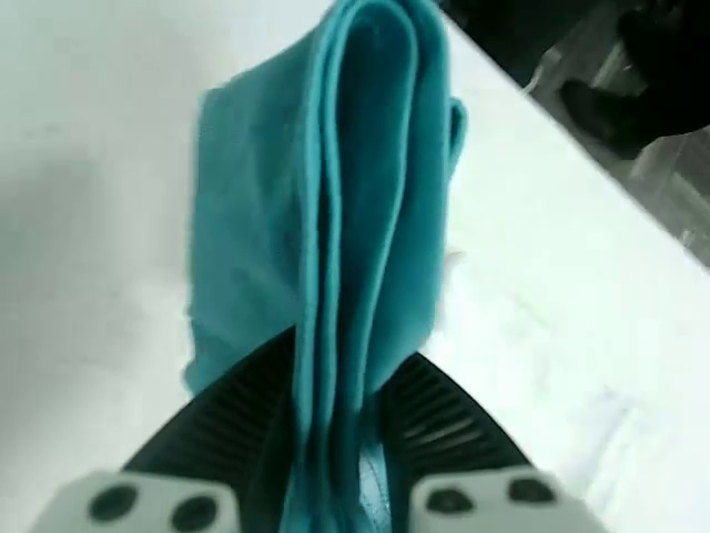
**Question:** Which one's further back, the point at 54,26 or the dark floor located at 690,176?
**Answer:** The dark floor located at 690,176.

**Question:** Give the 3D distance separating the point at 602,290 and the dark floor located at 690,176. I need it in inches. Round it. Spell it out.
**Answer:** Fifty inches.

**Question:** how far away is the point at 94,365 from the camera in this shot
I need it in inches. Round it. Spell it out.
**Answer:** Eleven inches.

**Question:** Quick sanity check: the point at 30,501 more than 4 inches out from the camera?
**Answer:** Yes.

